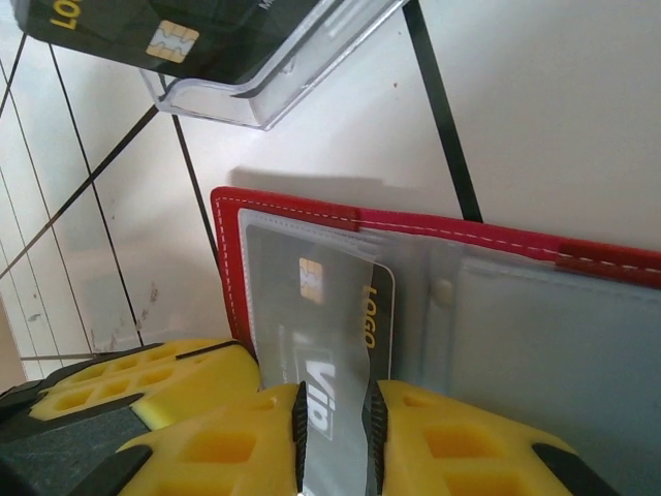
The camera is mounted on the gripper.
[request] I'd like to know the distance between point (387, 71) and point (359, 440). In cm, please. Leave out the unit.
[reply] 9
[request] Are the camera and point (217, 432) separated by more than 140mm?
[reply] No.
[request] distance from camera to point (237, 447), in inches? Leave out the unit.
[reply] 3
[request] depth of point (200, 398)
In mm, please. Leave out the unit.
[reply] 120
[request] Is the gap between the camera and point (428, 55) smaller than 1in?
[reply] No.
